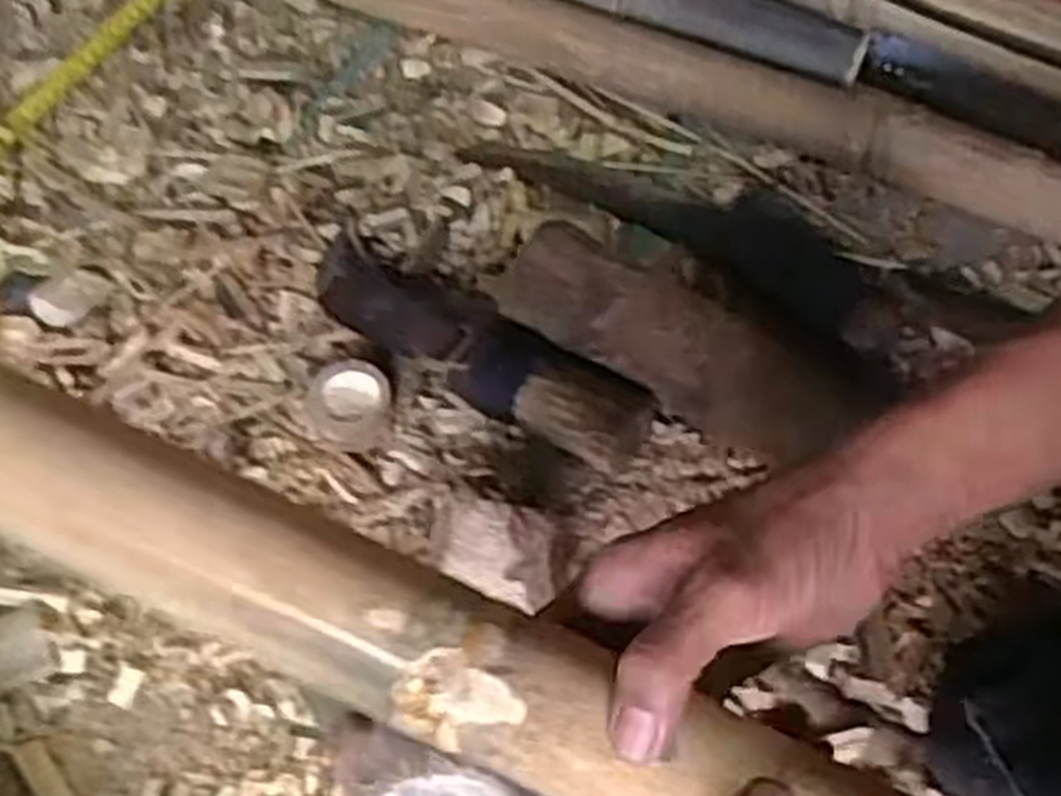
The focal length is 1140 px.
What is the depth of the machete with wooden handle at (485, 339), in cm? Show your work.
Endpoints: (321, 259), (644, 443)
Physical size ≈ 21.4 cm
Size in the image = √((644 - 321)² + (443 - 259)²) = 372 px
Distance from the camera = focal length · physical size / size in the image = 1140 · 21.4 / 372 = 65.6 cm
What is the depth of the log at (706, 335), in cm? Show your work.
Endpoints: (519, 249), (840, 442)
Physical size ≈ 21.1 cm
Size in the image = √((840 - 519)² + (442 - 249)²) = 375 px
Distance from the camera = focal length · physical size / size in the image = 1140 · 21.1 / 375 = 64.1 cm
